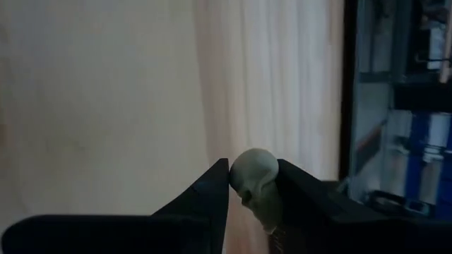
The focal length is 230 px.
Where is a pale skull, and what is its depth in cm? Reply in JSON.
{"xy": [254, 175], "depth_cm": 9.4}
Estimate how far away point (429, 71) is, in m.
2.239
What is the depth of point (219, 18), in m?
0.181
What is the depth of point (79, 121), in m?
0.122
